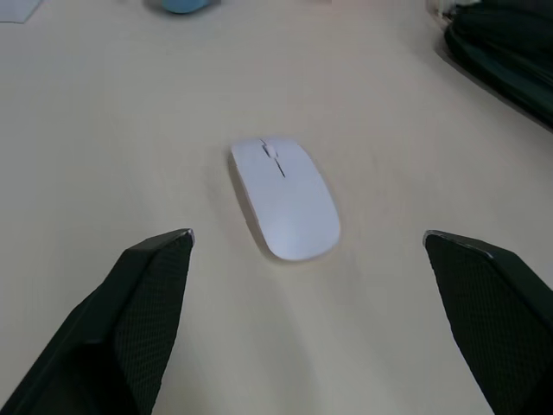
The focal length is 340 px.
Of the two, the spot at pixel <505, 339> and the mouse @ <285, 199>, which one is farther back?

mouse @ <285, 199>

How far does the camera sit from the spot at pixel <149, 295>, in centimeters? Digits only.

7

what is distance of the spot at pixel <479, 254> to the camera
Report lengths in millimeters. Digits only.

75

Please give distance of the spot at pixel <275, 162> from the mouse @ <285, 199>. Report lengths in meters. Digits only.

0.04

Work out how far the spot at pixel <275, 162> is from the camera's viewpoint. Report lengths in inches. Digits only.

10

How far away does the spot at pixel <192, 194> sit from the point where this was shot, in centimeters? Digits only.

24

